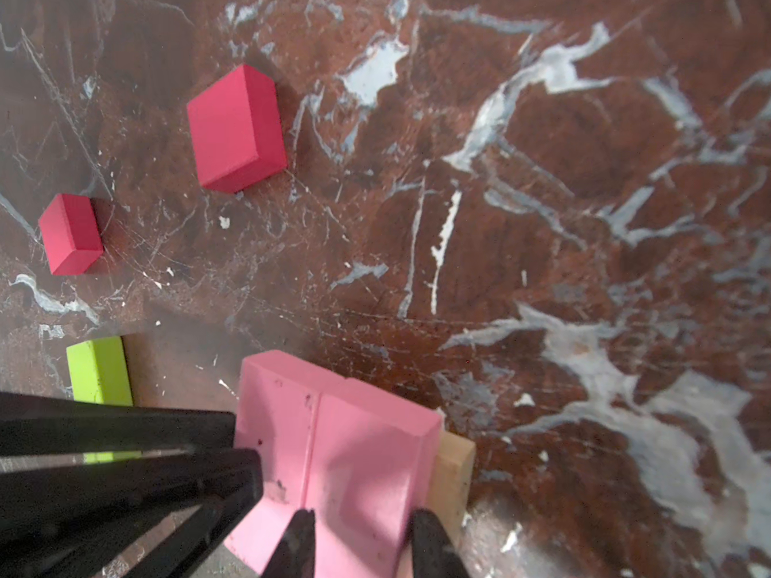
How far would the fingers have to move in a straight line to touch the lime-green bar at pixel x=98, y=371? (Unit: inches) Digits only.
6.4
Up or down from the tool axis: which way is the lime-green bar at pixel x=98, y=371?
down
